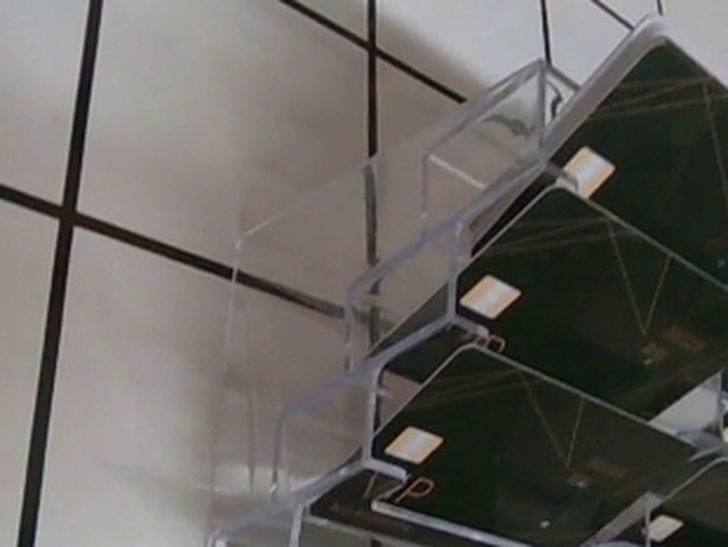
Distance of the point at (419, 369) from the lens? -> about 19.3 centimetres
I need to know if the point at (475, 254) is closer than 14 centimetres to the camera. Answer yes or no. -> no
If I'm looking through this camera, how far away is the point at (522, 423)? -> about 20.7 centimetres
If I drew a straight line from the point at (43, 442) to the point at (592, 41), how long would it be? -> about 32.8 centimetres
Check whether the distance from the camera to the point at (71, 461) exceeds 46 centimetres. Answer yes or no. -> no
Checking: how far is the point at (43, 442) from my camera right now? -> about 19.1 centimetres
